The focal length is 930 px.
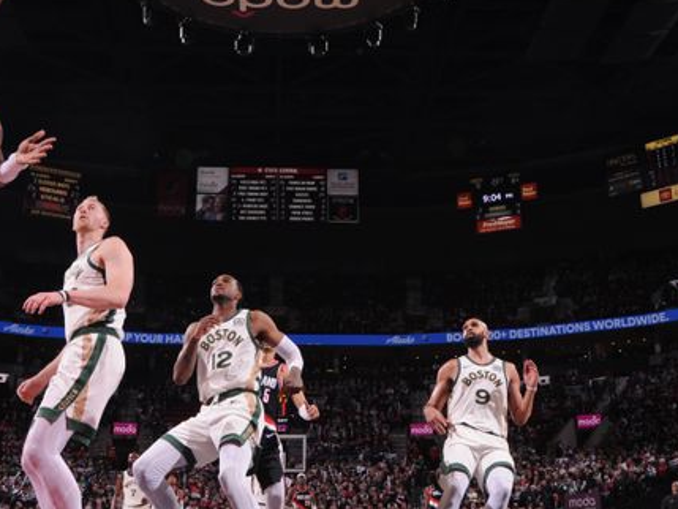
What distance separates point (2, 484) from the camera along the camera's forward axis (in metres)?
24.1

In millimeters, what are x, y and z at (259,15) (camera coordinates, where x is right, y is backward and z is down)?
(-1002, -11638, -3034)

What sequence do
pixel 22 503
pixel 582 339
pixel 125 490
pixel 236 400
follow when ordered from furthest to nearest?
pixel 582 339 → pixel 22 503 → pixel 125 490 → pixel 236 400

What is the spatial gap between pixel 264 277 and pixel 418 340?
21.0 ft

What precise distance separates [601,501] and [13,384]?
1948 cm

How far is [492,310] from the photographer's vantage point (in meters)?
34.0

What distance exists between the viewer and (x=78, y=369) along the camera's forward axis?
5192 millimetres

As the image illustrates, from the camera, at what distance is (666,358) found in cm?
3252

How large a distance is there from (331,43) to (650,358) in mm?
17348

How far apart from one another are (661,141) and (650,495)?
33.6 feet

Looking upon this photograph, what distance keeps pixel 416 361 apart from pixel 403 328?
2.29m

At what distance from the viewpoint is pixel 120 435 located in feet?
101

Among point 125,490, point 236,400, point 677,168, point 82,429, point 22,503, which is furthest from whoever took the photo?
point 677,168

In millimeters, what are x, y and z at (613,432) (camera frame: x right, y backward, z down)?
(8697, -30150, 5602)

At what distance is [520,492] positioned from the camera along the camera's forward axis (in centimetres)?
2616

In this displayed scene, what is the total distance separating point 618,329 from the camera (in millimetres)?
31161

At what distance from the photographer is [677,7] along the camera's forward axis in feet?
65.5

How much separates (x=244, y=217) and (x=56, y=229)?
9.79 m

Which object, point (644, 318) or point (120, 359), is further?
point (644, 318)

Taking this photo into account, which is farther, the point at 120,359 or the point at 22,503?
the point at 22,503

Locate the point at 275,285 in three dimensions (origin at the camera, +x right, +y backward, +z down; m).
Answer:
(-2.40, -35.40, 1.15)

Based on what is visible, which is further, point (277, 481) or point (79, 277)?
point (277, 481)

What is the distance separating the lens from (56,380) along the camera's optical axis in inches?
205
